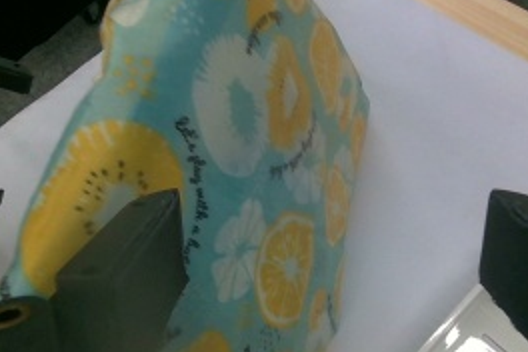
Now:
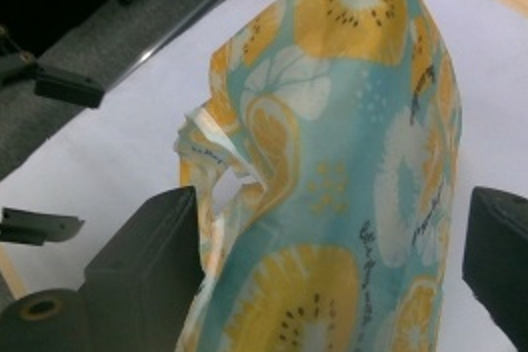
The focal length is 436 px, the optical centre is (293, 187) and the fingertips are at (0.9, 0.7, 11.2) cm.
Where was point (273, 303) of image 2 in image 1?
[80, 164]
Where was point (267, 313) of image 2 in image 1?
[73, 172]
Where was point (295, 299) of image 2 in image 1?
[99, 161]
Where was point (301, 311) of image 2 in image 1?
[104, 172]
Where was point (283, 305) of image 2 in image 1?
[88, 166]
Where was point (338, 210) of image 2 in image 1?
[144, 95]
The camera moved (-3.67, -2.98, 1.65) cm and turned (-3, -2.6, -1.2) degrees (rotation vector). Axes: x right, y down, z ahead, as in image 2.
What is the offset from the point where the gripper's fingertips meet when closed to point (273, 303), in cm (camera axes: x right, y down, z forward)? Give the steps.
Same point in image 1: (80, 164)
Lens distortion: small
Without the rotation = (80, 164) rotated by (3, 2.6, 1.2) degrees = (104, 138)
Parallax in x = 104 − 273 = -169 px
Pixels from centre = 104 − 293 = -189 px
Depth = (focal length × move right − pixels from centre × move ahead) / parallax = (436 × (-3.67) − (-189) × 1.65) / (-169) = (-1600.12 − (-311.85)) / (-169) = -1288.27 / (-169) = 7.6 cm
Right of the camera = (x − centre x) × depth / focal length = (273 − 293) × 7.6 / 436 = -0.3 cm
Down from the camera = (y − centre y) × depth / focal length = (303 − 187) × 7.6 / 436 = 2.0 cm
Offset = (right, down, depth) − fingertips = (-0.3, 2.0, 7.6) − (0.9, 0.7, 11.2) = (-1.2, 1.3, -3.6) cm
Is that point where the fingertips would close? maybe
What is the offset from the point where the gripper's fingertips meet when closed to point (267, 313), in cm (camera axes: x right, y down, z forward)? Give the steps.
Same point in image 1: (73, 172)
Lens distortion: small
Without the rotation = (73, 172) rotated by (3, 2.6, 1.2) degrees = (97, 145)
Parallax in x = 97 − 267 = -170 px
Pixels from centre = 97 − 293 = -196 px
Depth = (focal length × move right − pixels from centre × move ahead) / parallax = (436 × (-3.67) − (-196) × 1.65) / (-170) = (-1600.12 − (-323.4)) / (-170) = -1276.72 / (-170) = 7.5 cm
Right of the camera = (x − centre x) × depth / focal length = (267 − 293) × 7.5 / 436 = -0.4 cm
Down from the camera = (y − centre y) × depth / focal length = (313 − 187) × 7.5 / 436 = 2.2 cm
Offset = (right, down, depth) − fingertips = (-0.4, 2.2, 7.5) − (0.9, 0.7, 11.2) = (-1.3, 1.5, -3.7) cm
Is that point where the fingertips would close? maybe
